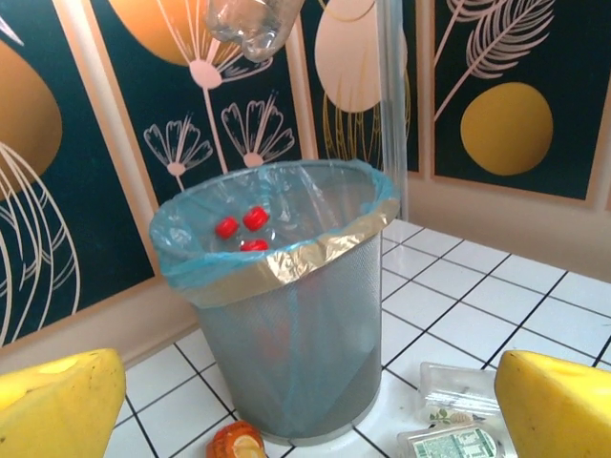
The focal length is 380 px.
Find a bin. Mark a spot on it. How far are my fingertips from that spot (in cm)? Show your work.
Where the fingertips would meet: at (309, 368), depth ≈ 9.4 cm
Bin: at (289, 312), depth ≈ 33.4 cm
Forward = object depth − fingertip depth = 33.4 − 9.4 = 24.0 cm
Right of the fingertips ≈ -1.4 cm
Down from the fingertips ≈ 3.8 cm
Total distance = √(forward² + right² + down²) = √(24.0² + (-1.4)² + 3.8²) = 24.3 cm
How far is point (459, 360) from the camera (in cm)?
53.2
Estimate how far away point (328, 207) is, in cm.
50.9
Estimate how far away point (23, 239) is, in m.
0.511
